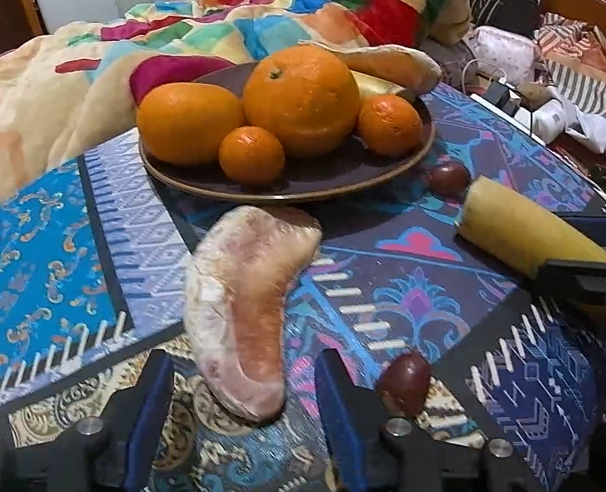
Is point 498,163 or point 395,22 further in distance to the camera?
point 395,22

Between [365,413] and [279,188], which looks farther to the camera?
[279,188]

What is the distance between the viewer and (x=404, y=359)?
0.122 meters

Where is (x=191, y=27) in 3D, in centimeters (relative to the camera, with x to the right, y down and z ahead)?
(-18.2, -39.5, 53.1)

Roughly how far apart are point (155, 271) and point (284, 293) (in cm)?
6.6

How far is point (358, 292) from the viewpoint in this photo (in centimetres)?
15.5

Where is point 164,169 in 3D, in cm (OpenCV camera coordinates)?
(-7.7, -4.4, 18.8)

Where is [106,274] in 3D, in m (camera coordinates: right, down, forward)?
(-0.100, 0.014, 0.163)

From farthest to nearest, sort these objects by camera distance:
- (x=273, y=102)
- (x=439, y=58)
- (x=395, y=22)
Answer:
(x=439, y=58)
(x=395, y=22)
(x=273, y=102)

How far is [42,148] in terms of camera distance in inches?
13.65

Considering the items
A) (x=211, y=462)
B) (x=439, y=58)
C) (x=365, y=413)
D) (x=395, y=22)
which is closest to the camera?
(x=365, y=413)

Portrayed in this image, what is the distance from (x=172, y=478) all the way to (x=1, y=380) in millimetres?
105

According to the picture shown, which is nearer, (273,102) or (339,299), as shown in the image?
(339,299)

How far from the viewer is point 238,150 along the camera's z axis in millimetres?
169

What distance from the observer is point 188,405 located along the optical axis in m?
0.122

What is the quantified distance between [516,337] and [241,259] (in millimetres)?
127

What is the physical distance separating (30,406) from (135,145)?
196 mm

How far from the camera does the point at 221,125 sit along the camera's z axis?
17.8 cm

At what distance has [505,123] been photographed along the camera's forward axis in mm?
259

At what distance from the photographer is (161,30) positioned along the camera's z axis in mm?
567

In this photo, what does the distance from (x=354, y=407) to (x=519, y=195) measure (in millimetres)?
136

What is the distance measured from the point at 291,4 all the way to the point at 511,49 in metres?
0.572

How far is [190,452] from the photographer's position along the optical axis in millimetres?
109
